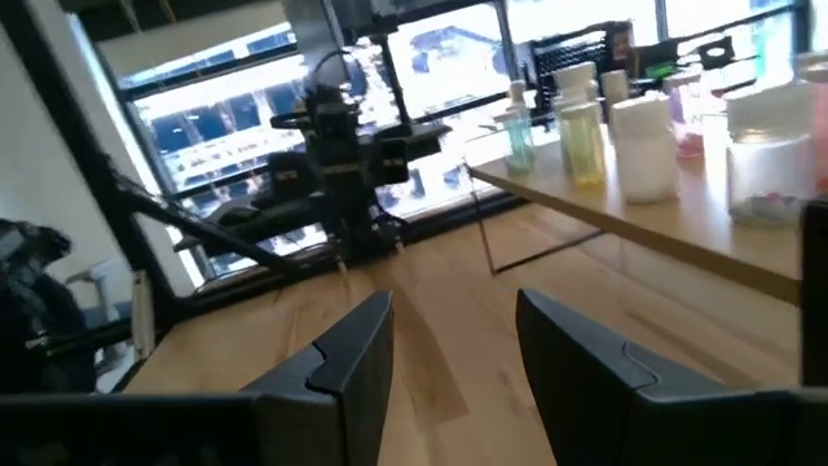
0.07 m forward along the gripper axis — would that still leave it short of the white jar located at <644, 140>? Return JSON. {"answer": true}
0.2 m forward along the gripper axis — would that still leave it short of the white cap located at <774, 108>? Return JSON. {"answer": false}
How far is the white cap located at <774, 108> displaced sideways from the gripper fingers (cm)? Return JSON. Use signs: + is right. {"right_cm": 14.5}
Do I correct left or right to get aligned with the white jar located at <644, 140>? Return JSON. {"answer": "right"}
